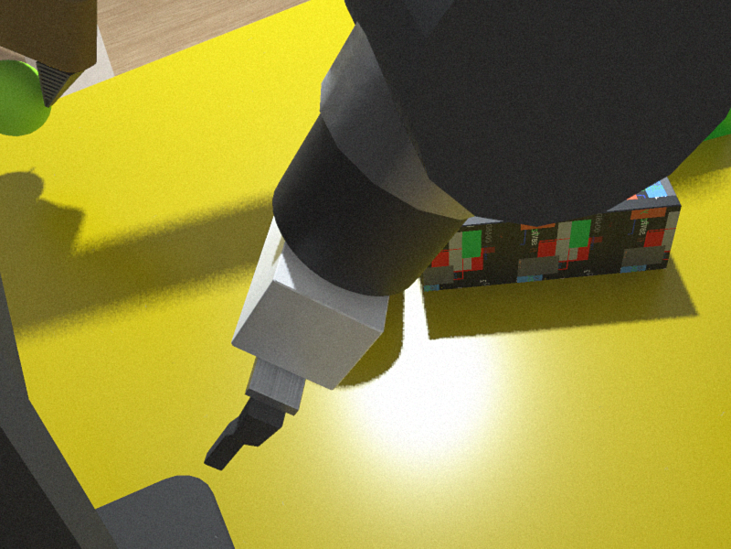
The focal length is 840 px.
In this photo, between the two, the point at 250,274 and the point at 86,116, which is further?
the point at 86,116

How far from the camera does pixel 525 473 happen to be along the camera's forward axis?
54.3cm

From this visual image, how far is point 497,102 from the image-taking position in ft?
0.802

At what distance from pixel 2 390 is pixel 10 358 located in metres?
0.220

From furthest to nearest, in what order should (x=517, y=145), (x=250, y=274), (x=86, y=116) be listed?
(x=86, y=116)
(x=250, y=274)
(x=517, y=145)

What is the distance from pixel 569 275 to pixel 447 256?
10.2 cm

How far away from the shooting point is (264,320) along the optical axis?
1.134 ft

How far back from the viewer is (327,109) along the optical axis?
308mm

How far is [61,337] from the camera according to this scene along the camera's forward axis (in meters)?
0.660

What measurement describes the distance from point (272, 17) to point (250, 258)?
417 mm

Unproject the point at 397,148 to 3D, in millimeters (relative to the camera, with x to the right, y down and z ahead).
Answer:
(11, -43, 289)

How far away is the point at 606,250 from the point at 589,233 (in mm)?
24

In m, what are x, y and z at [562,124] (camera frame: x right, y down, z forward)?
(0.060, -0.046, 0.256)

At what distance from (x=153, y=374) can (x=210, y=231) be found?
0.159 metres

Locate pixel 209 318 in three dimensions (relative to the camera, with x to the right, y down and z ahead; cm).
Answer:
(-12.3, 3.5, 66.2)

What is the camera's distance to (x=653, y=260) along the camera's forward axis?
25.70 inches

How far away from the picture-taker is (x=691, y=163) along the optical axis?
75.0 centimetres

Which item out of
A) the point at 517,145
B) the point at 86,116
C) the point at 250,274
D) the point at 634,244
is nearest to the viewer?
the point at 517,145

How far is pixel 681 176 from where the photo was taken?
0.739 metres

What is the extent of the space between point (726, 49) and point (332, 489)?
1.256 ft

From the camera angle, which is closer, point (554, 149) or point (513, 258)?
point (554, 149)

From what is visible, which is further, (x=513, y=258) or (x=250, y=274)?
(x=250, y=274)

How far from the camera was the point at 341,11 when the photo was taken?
1001 millimetres
